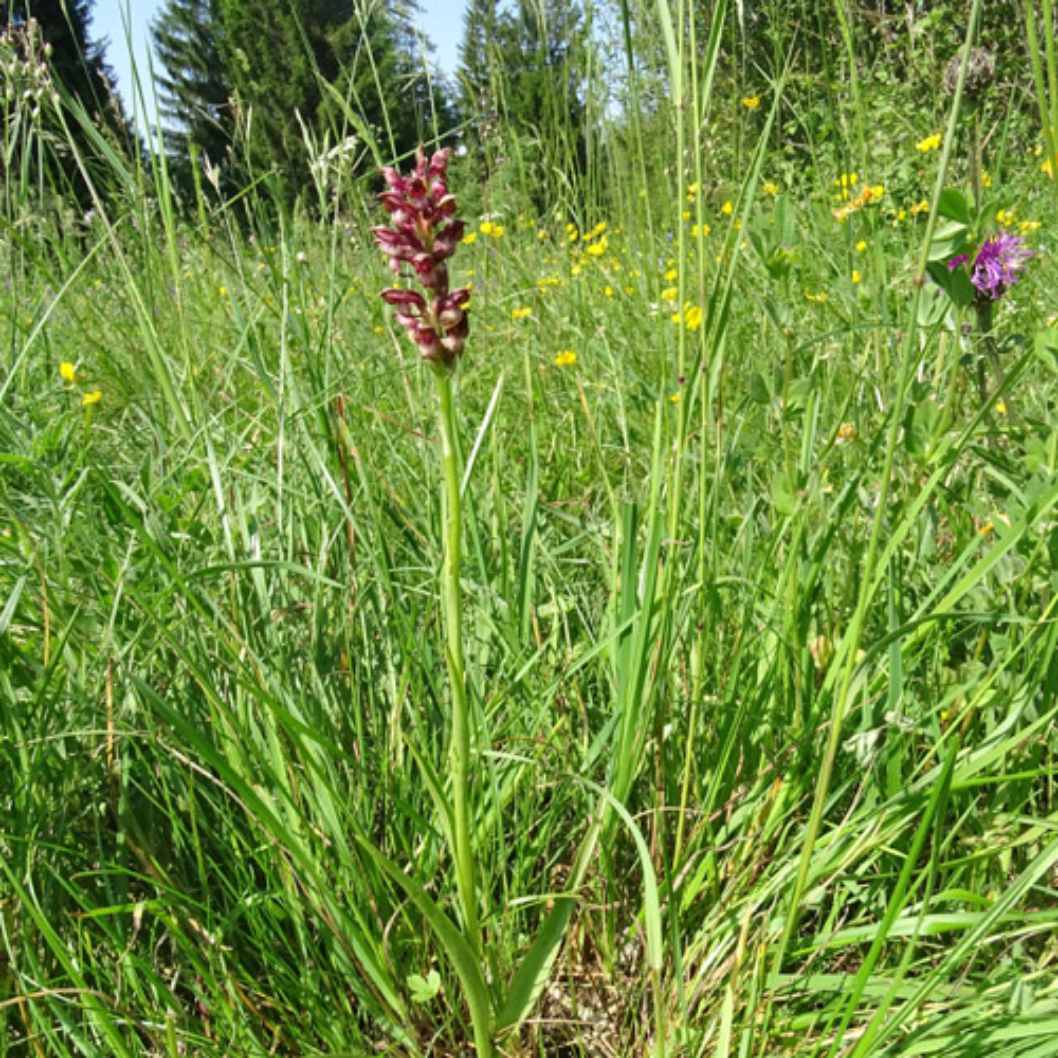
Relative to the camera, the orchid stem @ (458, 669) sits at a depth of 18.0 inches.
The z-distance from the camera to the surface at (572, 798) is 23.8 inches.
The z-distance from the camera to the surface at (949, 602) is 21.2 inches.
In this image, the depth of the surface at (542, 739) is roughly 23.4 inches.
